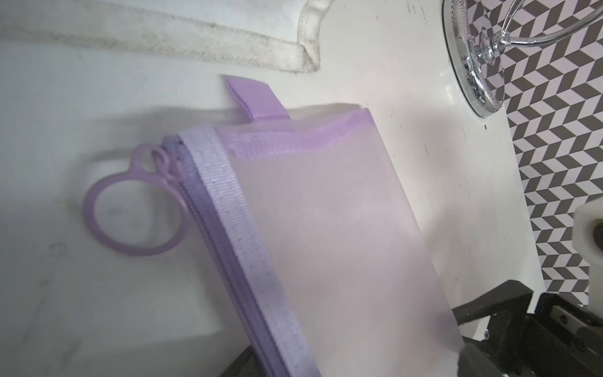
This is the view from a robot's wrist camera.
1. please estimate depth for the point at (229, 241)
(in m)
Close to 0.097 m.
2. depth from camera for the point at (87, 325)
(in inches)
3.0 in.
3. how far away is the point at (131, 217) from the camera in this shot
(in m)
It's 0.087 m away.
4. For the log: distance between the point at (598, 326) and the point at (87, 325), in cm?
Straight line: 23.7 cm.
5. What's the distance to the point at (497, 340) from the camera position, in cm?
About 16.0 cm.
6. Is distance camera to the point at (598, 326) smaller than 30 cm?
yes
